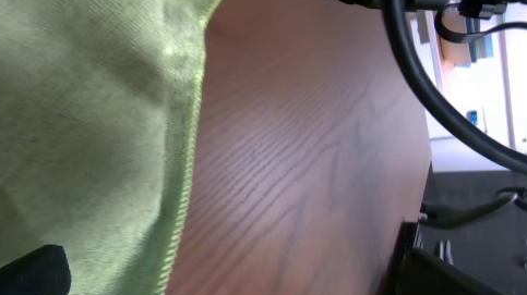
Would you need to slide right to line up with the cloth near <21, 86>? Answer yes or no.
No.
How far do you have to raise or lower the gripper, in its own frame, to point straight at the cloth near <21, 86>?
1.5 inches up.
